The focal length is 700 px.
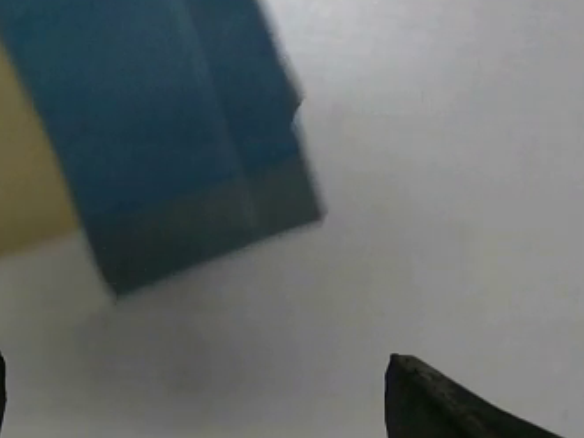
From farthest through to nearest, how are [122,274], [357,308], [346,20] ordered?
[357,308], [346,20], [122,274]

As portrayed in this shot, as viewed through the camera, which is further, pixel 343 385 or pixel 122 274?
pixel 343 385

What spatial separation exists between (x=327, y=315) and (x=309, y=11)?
0.385ft

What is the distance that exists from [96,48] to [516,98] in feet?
0.524

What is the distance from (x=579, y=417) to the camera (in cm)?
31.6

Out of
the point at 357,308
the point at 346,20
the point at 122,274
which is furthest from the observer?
the point at 357,308

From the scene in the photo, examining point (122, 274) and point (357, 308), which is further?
point (357, 308)

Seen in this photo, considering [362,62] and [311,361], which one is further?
[311,361]

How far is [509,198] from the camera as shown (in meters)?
0.289

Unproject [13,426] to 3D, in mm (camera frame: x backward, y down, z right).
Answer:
(-274, 87, -117)

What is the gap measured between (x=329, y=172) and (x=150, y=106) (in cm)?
8.0

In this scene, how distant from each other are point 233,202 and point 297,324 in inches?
2.88

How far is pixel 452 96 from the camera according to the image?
27.7 centimetres

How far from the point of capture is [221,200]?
0.770 ft

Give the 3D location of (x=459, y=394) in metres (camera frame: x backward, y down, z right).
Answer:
(-0.117, 0.030, 0.028)

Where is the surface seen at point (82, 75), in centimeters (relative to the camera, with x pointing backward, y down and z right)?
(-21.8, -4.5, -6.6)

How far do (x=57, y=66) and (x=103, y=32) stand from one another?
0.018 metres

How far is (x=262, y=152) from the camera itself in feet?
0.759

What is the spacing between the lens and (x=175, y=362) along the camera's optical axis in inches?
11.02

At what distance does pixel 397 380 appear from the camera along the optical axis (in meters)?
0.138

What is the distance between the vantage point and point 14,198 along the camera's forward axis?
0.746 feet

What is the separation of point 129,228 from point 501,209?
14.9 centimetres

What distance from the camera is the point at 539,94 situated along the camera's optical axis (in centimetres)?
28.2
